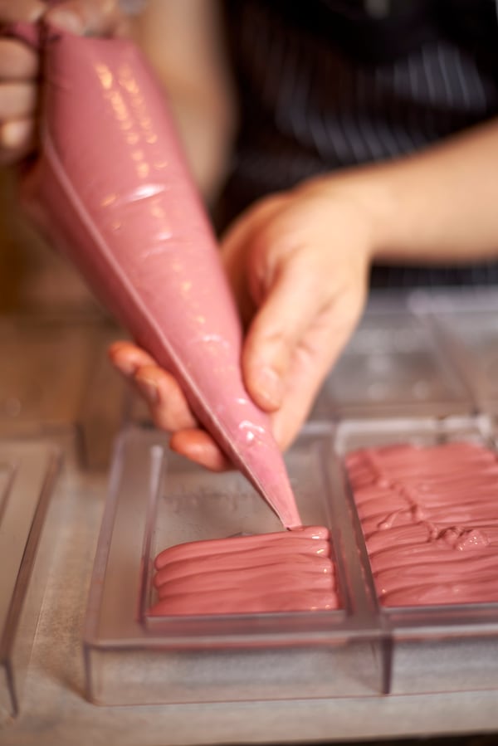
the piping bag at (144, 236) z distance from camera: 474mm
spatial distance pixel (446, 529) to the piping bag at (144, 236): 173mm
lens-to-pixel (472, 511) distance: 454mm
pixel (446, 529) or pixel (392, 297) farther away: Pixel (392, 297)
line length pixel (385, 563) to pixel (472, 511): 48mm
pixel (385, 563) camera range: 431mm
